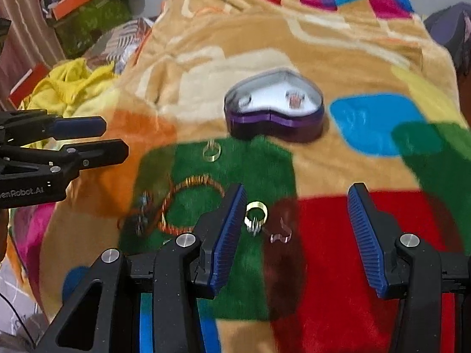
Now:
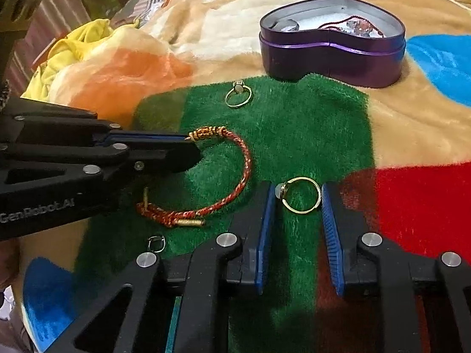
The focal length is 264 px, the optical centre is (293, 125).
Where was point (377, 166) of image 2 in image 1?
[298, 196]
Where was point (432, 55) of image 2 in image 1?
[348, 114]
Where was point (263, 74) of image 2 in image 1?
[228, 135]
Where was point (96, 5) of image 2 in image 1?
[68, 36]
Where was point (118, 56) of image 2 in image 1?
[118, 116]
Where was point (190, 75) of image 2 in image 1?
[175, 133]
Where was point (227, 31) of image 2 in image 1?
[199, 95]
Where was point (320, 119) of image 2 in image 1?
[264, 168]
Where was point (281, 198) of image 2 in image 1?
[242, 216]
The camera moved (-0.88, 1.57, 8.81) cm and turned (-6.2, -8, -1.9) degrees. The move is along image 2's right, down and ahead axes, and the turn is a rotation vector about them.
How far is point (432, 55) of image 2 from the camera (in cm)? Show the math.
Same point in image 1: (348, 114)
Lens distortion: too large to triangulate
Depth by eye: about 17.8 cm
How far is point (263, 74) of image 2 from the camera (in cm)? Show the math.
Same point in image 1: (228, 135)
Lens distortion: small
Without the rotation = (228, 135) rotated by (6.2, 8, 1.9) degrees = (266, 105)
Disparity in y = 105 - 74 = 31 px
Pixels from centre = 105 - 125 = -20 px
Depth = (focal length * move down - pixels from centre * move ahead) / disparity = (264 * 1.57 - (-20) * 8.81) / 31 = (414.48 - (-176.2)) / 31 = 590.68 / 31 = 19.1 cm
